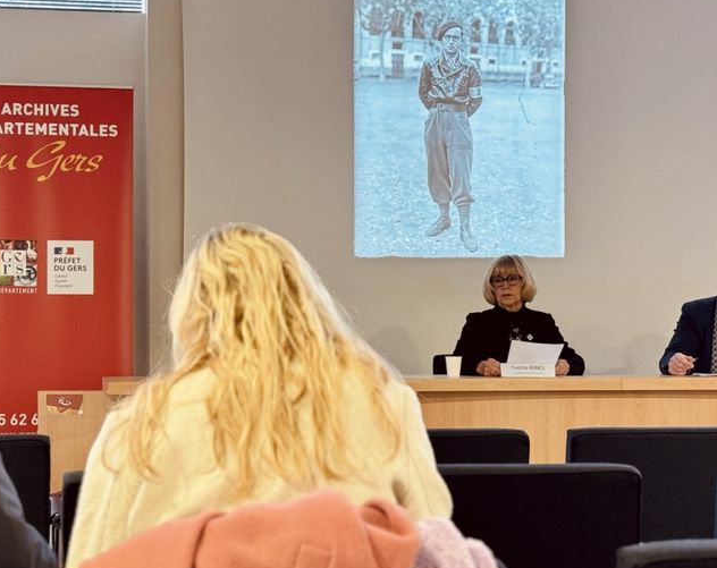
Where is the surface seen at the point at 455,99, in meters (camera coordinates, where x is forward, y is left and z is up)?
(6.80, -0.58, 1.10)

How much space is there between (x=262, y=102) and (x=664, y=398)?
3244 mm

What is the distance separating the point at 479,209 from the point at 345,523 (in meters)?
5.73

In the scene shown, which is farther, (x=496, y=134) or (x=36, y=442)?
(x=496, y=134)

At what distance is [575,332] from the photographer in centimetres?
692

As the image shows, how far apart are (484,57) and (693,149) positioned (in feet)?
4.54

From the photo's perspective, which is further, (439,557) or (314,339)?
(314,339)

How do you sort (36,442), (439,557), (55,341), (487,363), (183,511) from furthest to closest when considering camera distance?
(55,341) > (487,363) > (36,442) > (183,511) > (439,557)

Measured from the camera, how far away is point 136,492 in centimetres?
159

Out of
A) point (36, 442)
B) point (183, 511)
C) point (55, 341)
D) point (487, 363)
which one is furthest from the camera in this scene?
point (55, 341)

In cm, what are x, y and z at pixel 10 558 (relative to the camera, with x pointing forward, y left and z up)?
(167, 51, -40)

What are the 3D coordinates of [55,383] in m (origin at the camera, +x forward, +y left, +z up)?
(6.19, 1.65, -0.54)

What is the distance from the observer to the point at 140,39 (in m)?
6.95

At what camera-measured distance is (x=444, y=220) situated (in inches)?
268

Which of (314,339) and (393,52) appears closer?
(314,339)

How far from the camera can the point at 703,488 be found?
2.86m

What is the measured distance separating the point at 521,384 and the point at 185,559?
331 centimetres

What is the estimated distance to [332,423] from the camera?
1.58m

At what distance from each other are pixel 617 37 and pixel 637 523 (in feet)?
17.4

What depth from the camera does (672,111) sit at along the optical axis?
6946 millimetres

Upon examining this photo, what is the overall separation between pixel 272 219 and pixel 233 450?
5.19 meters

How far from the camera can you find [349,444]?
63.2 inches

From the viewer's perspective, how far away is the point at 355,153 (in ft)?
22.2
